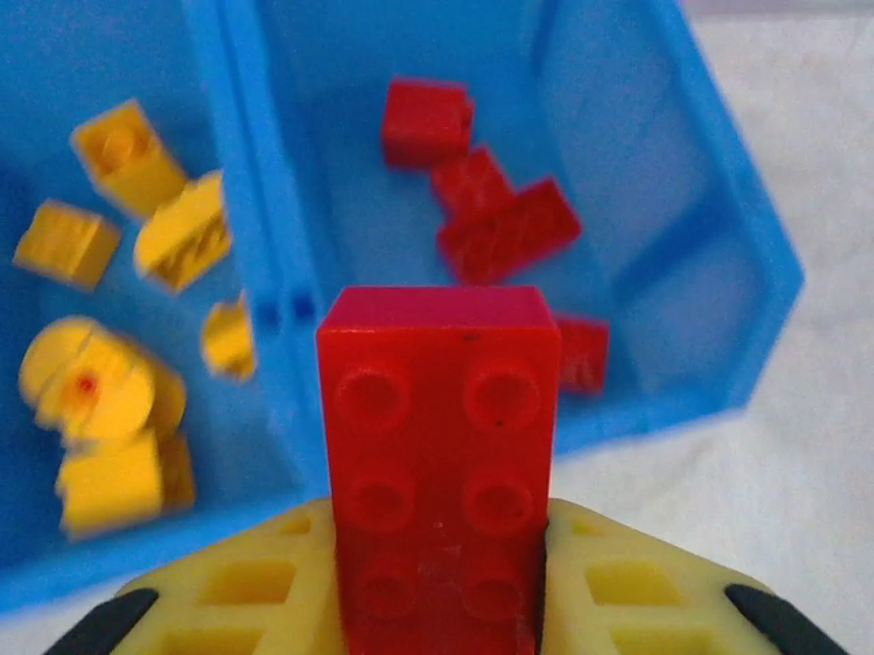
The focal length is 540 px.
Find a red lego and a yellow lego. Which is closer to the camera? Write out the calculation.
Red lego: pixel (441, 374), depth: about 7.0 cm
Yellow lego: pixel (131, 169), depth: about 24.8 cm
Comparison: 7.0 < 24.8
Closer: red lego
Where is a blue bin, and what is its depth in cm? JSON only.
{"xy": [593, 92], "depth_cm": 23.3}
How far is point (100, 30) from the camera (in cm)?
22.9
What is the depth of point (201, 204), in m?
0.248
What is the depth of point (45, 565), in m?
0.192
